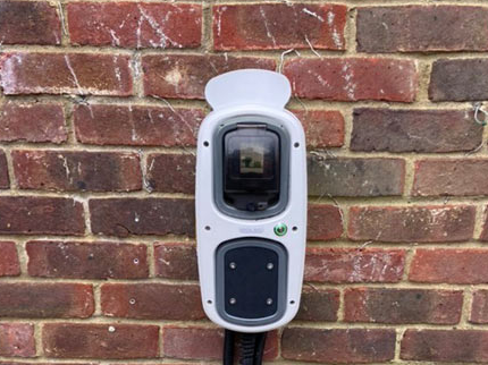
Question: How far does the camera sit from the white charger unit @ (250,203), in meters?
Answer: about 1.38 meters

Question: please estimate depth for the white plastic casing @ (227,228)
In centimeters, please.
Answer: about 139 centimeters

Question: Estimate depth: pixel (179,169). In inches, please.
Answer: about 61 inches

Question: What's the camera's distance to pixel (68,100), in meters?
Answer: about 1.52 meters

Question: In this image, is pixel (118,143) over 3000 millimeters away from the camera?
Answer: no

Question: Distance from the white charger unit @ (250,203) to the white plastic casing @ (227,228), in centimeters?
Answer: about 5 centimeters

